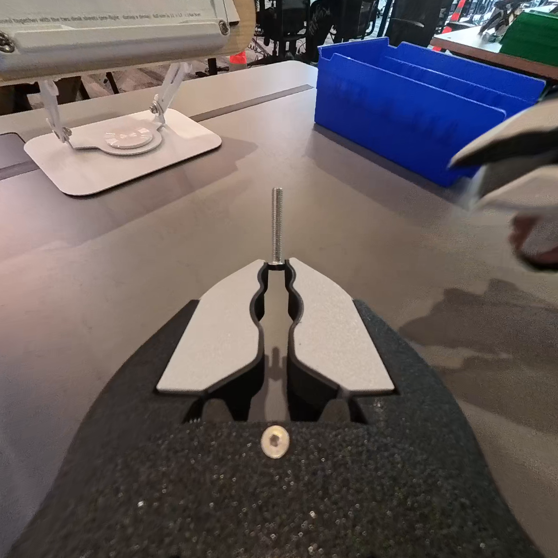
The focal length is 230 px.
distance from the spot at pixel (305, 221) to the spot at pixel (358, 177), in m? About 0.135 meters
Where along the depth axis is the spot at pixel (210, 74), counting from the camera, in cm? About 235.5 centimeters
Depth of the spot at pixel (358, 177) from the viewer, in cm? About 34.6 centimeters
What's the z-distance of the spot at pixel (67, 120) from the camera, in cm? About 36.9 centimeters
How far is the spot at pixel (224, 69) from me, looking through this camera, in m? About 2.736 meters
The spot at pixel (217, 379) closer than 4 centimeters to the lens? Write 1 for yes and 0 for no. 0
